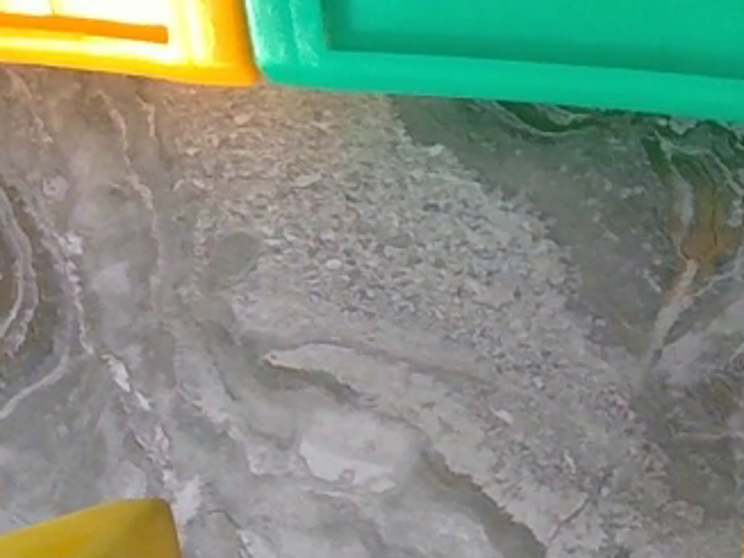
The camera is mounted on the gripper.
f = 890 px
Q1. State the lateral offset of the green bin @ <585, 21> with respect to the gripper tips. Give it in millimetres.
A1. right 22 mm

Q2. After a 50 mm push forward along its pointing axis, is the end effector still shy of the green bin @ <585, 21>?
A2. yes

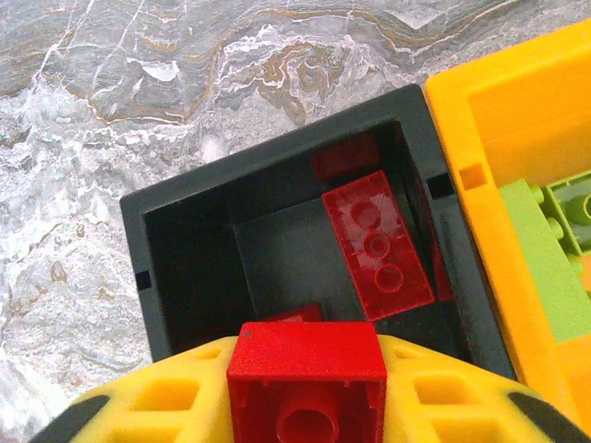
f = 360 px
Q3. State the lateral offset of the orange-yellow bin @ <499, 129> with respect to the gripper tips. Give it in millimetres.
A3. right 68 mm

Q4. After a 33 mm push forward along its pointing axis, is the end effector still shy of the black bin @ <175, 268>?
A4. yes

